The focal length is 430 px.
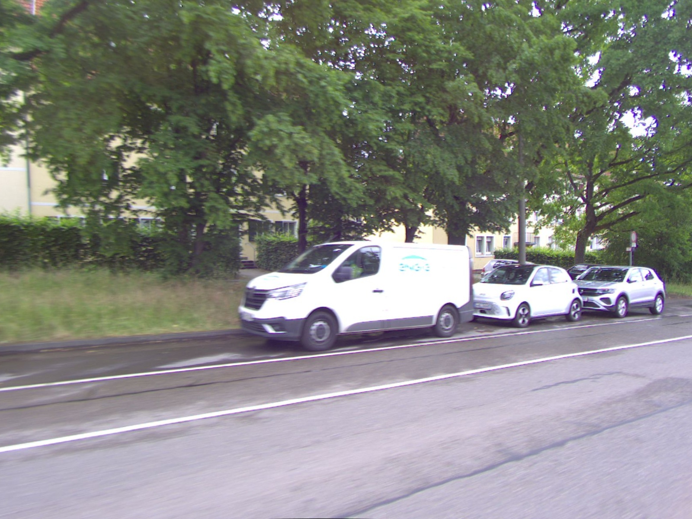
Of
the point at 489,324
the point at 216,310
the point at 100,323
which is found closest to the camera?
the point at 100,323

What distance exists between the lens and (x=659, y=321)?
1193cm

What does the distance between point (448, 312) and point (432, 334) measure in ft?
1.82

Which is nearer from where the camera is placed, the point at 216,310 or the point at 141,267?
the point at 216,310

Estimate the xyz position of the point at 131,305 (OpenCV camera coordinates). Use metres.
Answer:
(-4.64, 0.96, 8.99)

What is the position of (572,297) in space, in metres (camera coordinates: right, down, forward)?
(6.37, 1.04, 12.32)

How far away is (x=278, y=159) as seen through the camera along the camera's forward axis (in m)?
8.44

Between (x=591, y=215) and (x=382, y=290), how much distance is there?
22.7 m

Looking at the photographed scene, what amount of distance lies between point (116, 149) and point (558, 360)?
11532mm

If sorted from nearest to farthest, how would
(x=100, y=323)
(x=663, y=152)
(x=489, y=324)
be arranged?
(x=100, y=323)
(x=489, y=324)
(x=663, y=152)

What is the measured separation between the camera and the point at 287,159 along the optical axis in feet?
28.1

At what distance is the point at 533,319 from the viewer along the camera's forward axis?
38.0ft

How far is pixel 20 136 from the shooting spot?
10.5 m

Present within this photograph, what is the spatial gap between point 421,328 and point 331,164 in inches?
160

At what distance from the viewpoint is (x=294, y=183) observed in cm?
926

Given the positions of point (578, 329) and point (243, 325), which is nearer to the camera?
point (243, 325)

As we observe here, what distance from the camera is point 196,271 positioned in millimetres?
12954

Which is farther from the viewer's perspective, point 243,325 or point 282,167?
point 282,167

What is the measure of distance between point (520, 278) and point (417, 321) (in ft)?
13.7

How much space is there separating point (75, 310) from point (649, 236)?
32.7 meters

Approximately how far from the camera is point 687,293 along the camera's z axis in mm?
22705

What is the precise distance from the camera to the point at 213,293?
36.1 ft

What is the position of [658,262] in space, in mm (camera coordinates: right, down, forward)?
(20629, 217, 29299)
